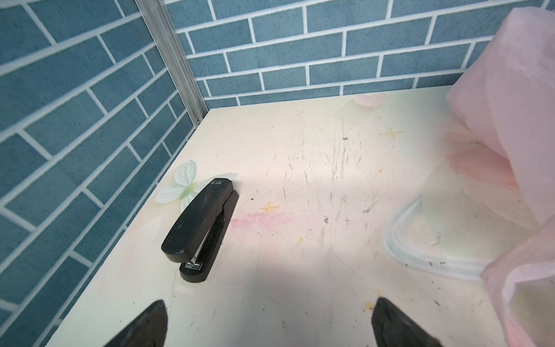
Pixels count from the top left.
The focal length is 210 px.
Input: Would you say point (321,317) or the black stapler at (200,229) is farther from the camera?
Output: the black stapler at (200,229)
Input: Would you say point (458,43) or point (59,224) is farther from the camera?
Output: point (458,43)
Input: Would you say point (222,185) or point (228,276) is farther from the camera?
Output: point (222,185)
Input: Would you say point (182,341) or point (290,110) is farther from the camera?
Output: point (290,110)
